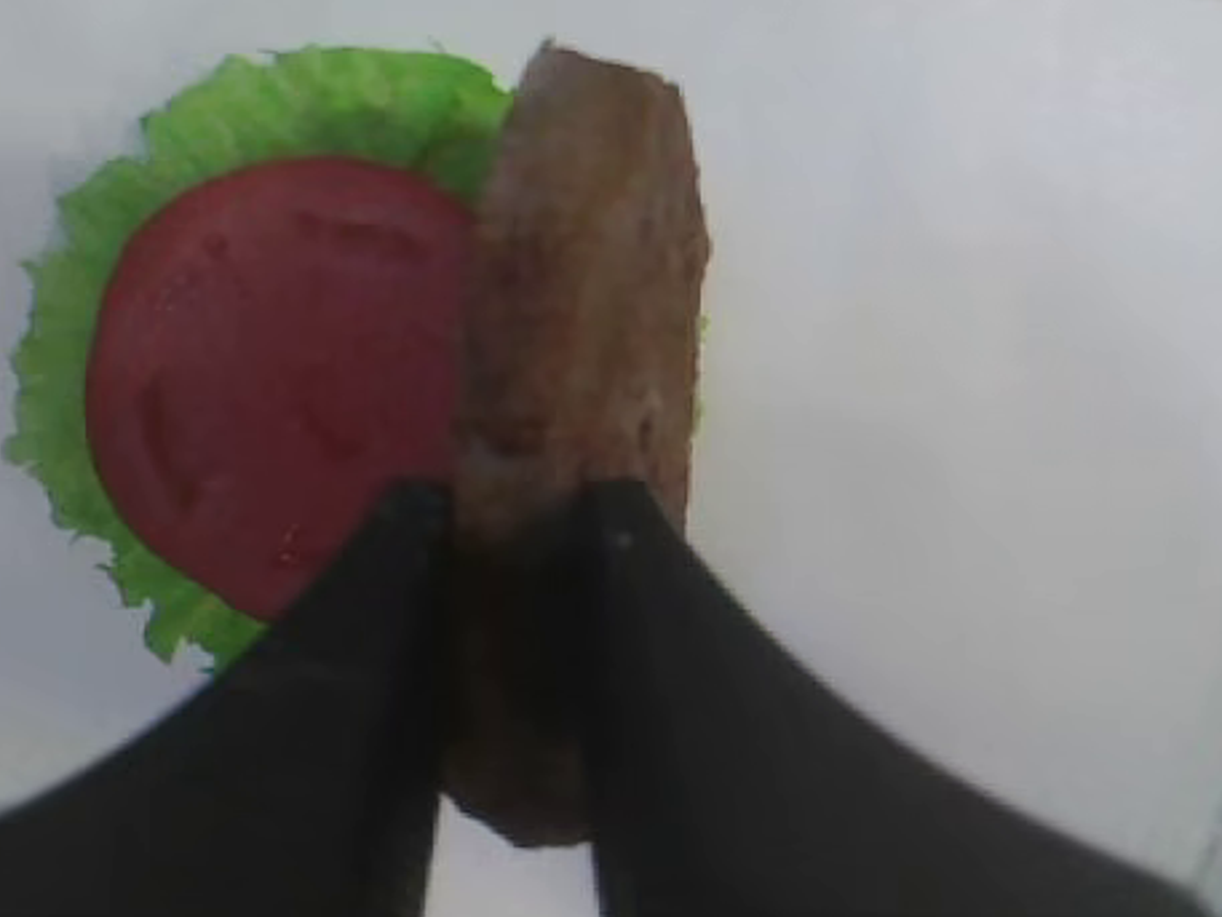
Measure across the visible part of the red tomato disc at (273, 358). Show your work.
Actual span ≈ 8.0 cm
Edges: (253, 612), (290, 162)
Apparent span = √((290 − 253)² + (612 − 162)²) = 452 px
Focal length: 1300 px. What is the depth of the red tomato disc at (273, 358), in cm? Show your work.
Distance = focal length × actual span / apparent span = 1300 × 8.0 / 452 = 23.0 cm
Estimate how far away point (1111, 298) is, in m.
0.229
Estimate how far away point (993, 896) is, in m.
0.055
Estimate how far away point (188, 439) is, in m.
0.231
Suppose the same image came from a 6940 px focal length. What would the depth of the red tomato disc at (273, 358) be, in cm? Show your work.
Distance = focal length × actual span / apparent span = 6940 × 8.0 / 452 = 122.8 cm
